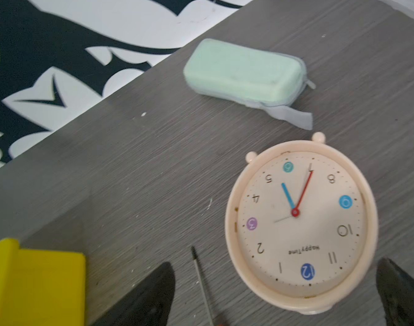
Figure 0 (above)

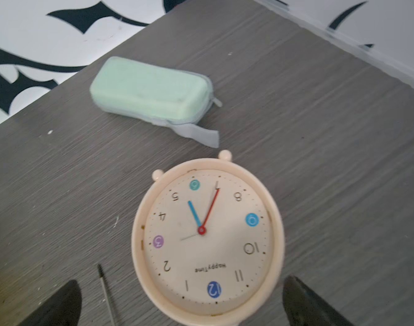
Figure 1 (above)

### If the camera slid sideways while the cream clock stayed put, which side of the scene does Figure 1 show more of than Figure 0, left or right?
right

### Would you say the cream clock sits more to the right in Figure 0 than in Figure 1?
yes

